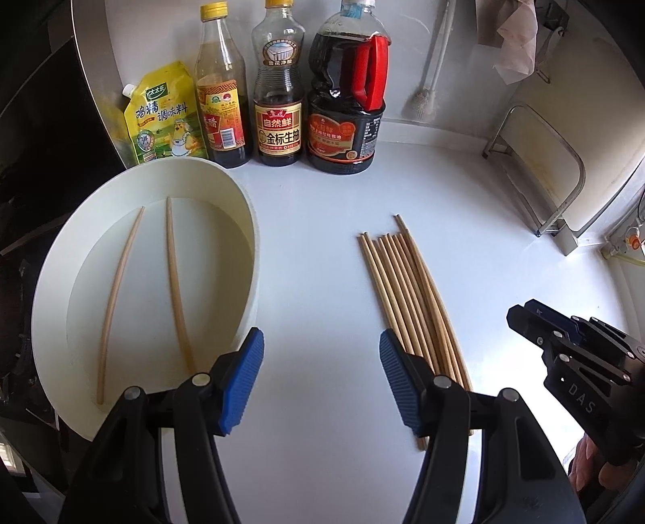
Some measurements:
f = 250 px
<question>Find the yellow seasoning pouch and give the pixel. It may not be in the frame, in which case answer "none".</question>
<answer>(x=165, y=117)</answer>
